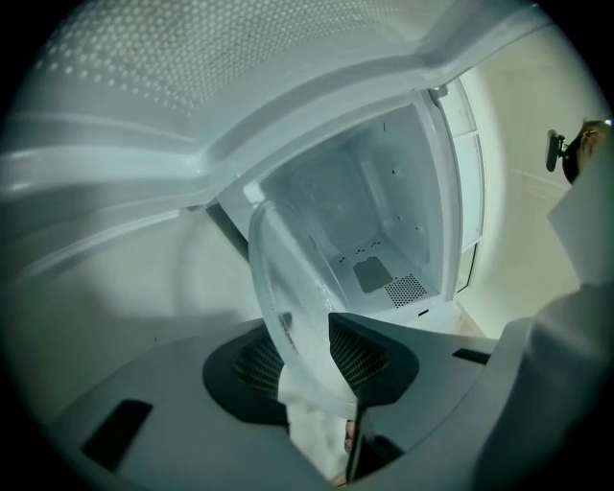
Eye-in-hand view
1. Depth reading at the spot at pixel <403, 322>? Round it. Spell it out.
Nine inches
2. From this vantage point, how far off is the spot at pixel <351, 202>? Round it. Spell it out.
Fifteen inches
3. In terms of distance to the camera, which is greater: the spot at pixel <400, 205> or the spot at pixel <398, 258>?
The spot at pixel <398, 258>
